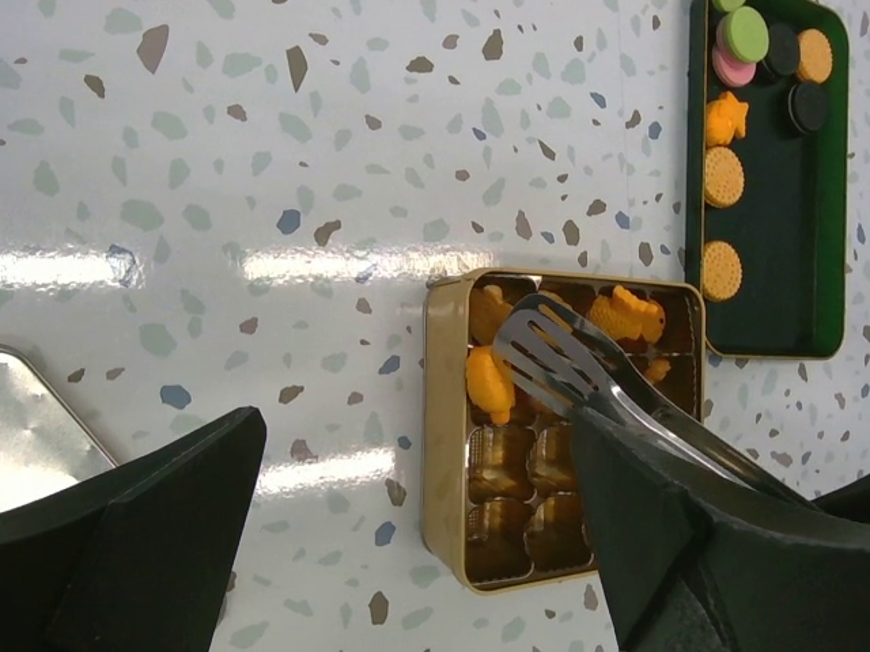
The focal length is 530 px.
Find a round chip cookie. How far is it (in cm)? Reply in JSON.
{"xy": [721, 268], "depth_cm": 42.0}
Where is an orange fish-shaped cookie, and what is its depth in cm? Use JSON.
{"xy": [726, 112], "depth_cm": 41.9}
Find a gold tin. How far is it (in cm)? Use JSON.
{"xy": [503, 505], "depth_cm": 32.7}
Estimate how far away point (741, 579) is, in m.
0.07
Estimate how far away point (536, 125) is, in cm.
37.0
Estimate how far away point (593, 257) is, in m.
0.39
